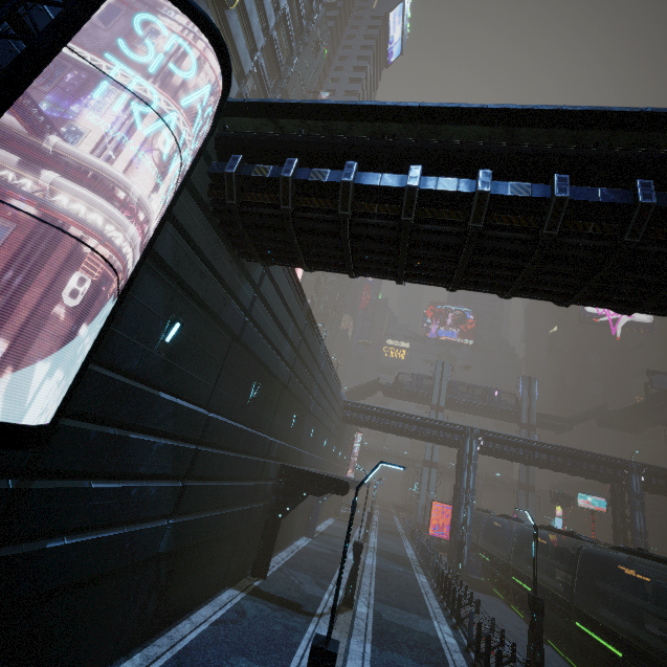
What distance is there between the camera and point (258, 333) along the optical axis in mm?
11919

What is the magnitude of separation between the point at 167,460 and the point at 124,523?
1.43 metres

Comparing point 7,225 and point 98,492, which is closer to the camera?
point 7,225

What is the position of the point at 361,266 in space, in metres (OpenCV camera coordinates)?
(0.75, -1.77, 8.85)

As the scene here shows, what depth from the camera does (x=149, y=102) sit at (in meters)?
6.04

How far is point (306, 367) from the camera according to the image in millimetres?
19022

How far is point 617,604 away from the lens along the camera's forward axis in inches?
605

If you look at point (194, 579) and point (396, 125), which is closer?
point (396, 125)

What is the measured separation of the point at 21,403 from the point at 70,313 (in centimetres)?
148

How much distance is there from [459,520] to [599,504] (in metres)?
17.8

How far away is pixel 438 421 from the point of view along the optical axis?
111 ft

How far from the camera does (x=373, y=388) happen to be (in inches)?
2393

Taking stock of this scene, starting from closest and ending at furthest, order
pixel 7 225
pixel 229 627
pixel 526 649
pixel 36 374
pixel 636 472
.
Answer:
pixel 7 225, pixel 36 374, pixel 229 627, pixel 526 649, pixel 636 472

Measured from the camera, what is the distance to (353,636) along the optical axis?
40.2 ft

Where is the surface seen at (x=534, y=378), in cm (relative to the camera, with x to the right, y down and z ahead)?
(3378, 755, 5624)

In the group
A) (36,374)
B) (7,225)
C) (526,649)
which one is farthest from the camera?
(526,649)

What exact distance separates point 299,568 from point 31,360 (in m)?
18.6

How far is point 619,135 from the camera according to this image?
6.21 metres

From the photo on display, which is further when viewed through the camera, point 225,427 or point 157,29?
point 225,427

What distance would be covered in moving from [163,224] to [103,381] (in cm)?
304

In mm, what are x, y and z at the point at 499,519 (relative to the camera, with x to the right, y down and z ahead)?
(15485, 17326, 31160)

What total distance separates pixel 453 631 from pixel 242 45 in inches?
1460

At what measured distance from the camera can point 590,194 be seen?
6.12m
